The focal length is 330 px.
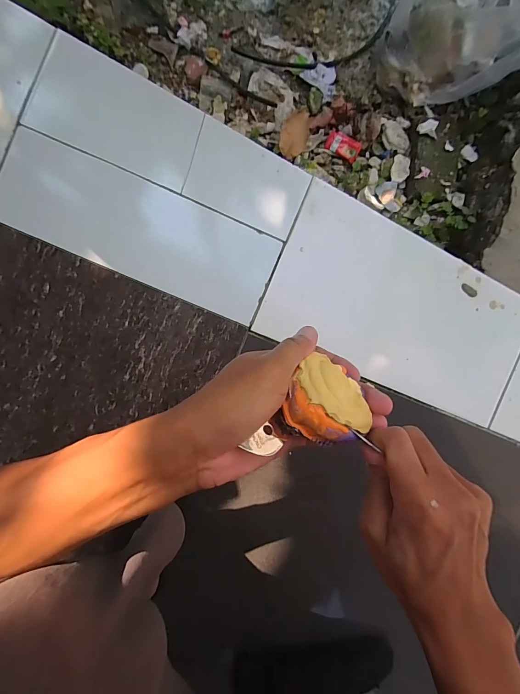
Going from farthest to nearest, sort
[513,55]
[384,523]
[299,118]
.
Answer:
[299,118]
[513,55]
[384,523]

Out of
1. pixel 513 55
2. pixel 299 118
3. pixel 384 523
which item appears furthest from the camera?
pixel 299 118

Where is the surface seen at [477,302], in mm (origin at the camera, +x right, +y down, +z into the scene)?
(332, -68, 507)

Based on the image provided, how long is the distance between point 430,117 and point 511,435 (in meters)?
0.567

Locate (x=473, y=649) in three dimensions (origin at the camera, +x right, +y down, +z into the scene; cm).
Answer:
(12.9, 18.2, 20.0)

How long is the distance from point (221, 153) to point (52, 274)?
11.67 inches

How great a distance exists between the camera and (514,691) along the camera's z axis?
0.200m

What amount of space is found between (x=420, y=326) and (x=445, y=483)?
34.9 cm

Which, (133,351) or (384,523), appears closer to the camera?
(384,523)

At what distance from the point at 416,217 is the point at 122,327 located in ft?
1.810

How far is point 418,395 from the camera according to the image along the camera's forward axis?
1.664ft

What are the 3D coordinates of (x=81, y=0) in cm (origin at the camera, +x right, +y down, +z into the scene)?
(-34.1, -66.2, 63.5)

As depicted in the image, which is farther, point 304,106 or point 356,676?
point 304,106

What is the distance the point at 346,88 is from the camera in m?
0.652

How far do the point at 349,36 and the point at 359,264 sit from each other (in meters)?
0.520

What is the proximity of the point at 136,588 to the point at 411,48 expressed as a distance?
849 mm

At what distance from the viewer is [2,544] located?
0.192 m

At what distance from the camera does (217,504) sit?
1.631 ft

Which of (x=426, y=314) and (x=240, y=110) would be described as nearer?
(x=426, y=314)

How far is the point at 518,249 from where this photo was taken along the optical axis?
51.8 centimetres

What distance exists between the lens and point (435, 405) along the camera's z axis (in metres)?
0.507

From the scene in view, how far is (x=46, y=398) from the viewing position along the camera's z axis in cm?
47.9

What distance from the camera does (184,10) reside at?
2.097ft
